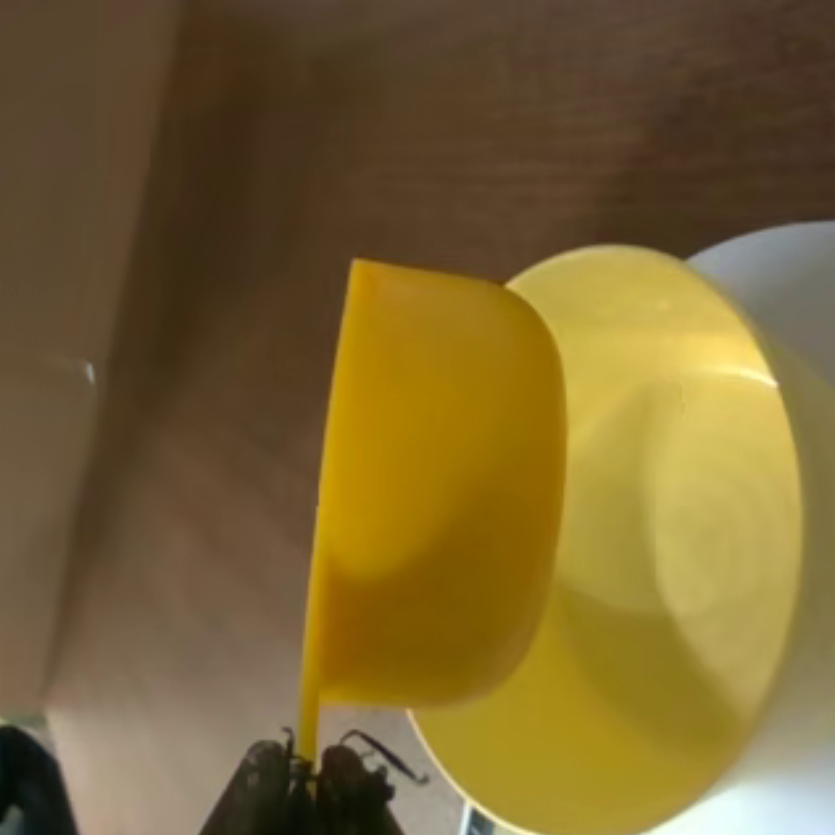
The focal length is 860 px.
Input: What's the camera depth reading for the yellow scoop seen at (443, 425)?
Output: 9.9 cm
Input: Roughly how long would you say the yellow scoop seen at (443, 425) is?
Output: 5.4 cm
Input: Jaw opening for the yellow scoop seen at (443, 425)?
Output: 2.8 cm
